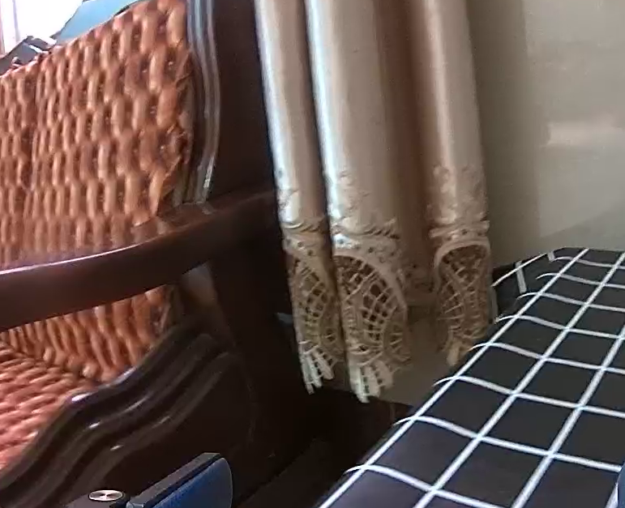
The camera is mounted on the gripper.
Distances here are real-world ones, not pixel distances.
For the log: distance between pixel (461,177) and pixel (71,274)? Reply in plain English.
Just about 14.6 inches.
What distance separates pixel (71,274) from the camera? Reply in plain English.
Close to 18.8 inches.
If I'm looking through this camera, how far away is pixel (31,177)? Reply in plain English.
It's about 38.4 inches away.
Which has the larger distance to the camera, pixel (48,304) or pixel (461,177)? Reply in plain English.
It would be pixel (461,177).
